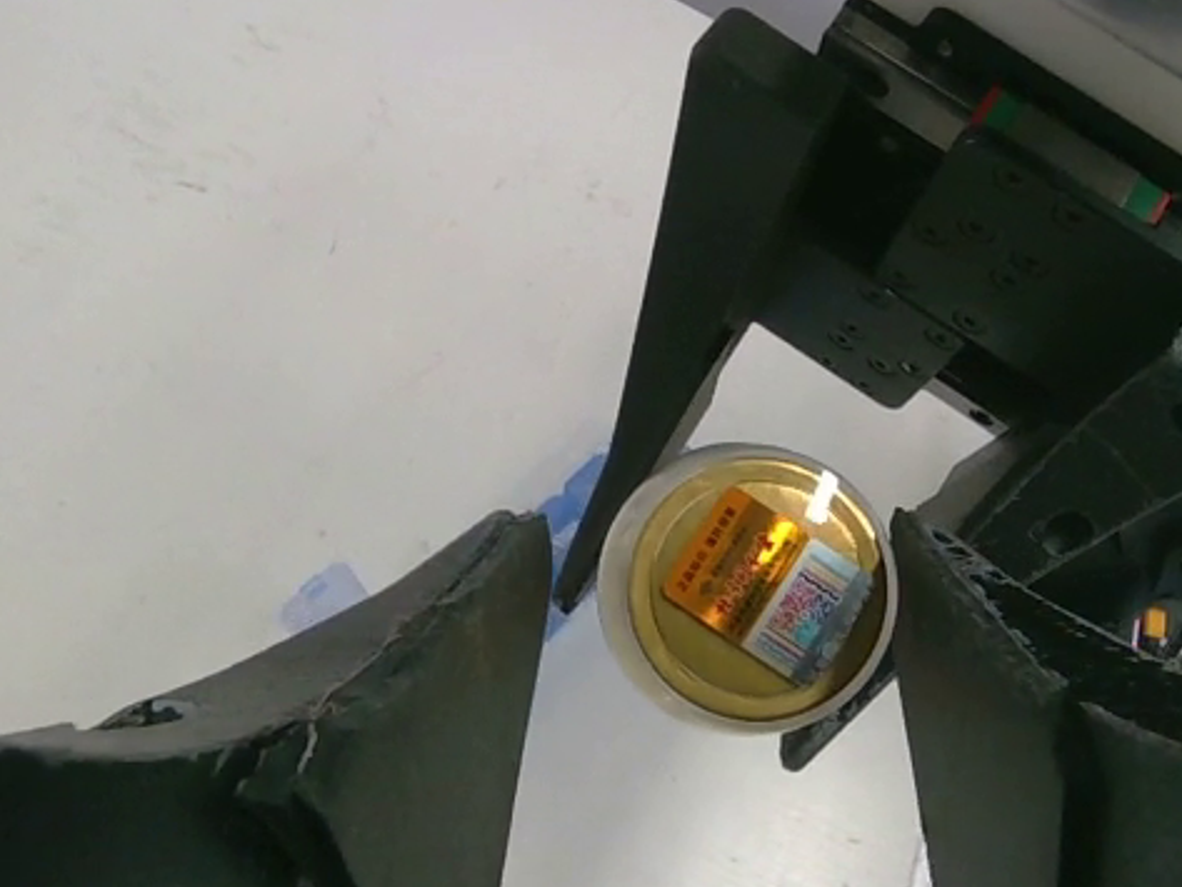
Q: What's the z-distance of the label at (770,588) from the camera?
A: 13.7 cm
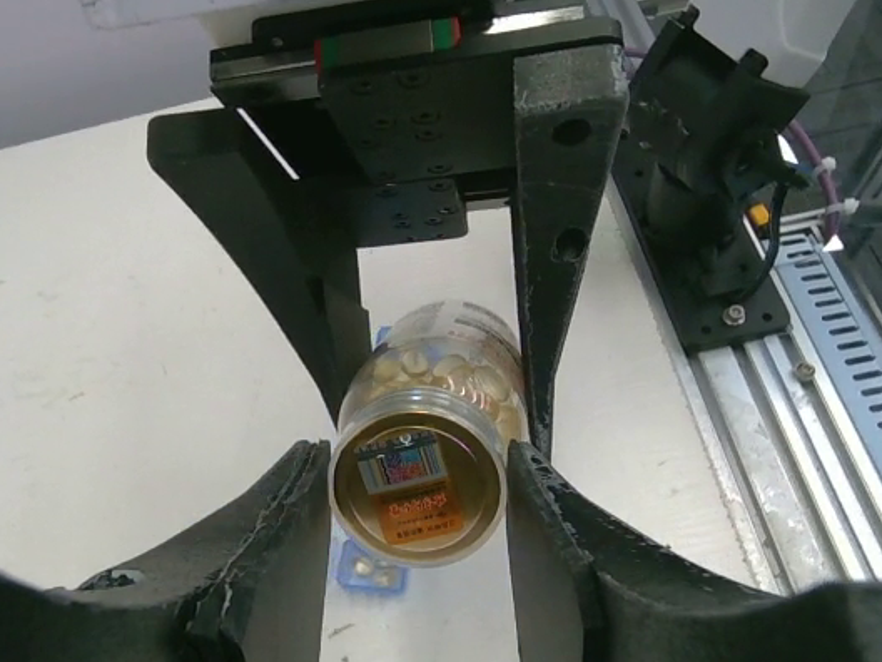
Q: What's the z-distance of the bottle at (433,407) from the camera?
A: 14.1 cm
